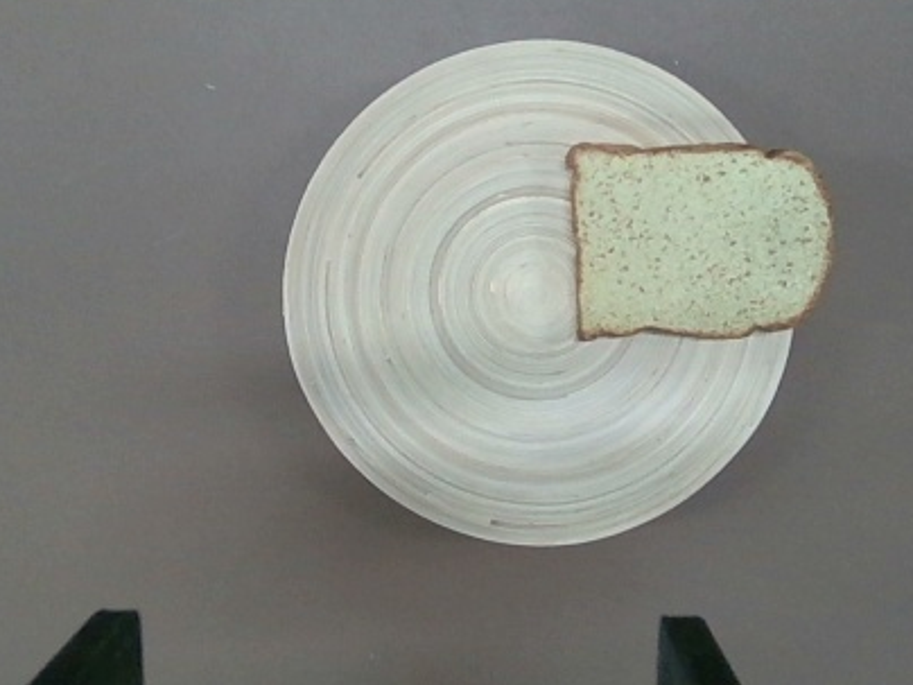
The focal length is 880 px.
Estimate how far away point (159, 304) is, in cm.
54.9
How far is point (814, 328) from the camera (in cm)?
54.1
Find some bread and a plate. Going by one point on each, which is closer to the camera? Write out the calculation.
Bread: pixel (706, 240), depth: about 49.0 cm
Plate: pixel (448, 376), depth: about 54.6 cm
Depths: 49.0 < 54.6
Closer to the camera: bread
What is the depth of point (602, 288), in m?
0.515
